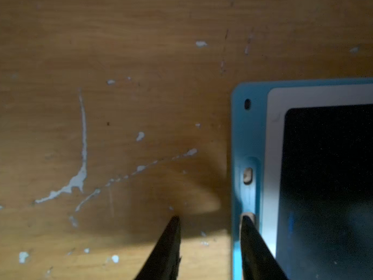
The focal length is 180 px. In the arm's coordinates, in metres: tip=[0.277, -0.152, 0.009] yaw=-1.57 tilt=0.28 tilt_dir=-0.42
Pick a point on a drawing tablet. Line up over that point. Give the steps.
Drawing tablet: pixel (348, 168)
Where the gripper would land: (205, 219)
Gap right in the image ≈ 0.074 m
Gap up in the image ≈ 0.027 m
Image right, in the arm's axes = (cos(yaw), sin(yaw)) = (cos(-1.57), sin(-1.57)) = (0.001, -1.000)
Image up, in the arm's axes = (-sin(yaw), cos(yaw)) = (1.000, 0.001)
Move = gap right × image right + gap up × image up = 0.074 × (0.001, -1.000) + 0.027 × (1.000, 0.001) = (0.027, -0.074) m
Target = tip + move = (0.277, -0.152) + (0.027, -0.074) = (0.304, -0.226) m
Length of the move = √(0.027² + (-0.074)²) = 0.079 m
Lined up before the move (within 0.02 m)? 0.079 ≥ 0.02, so no
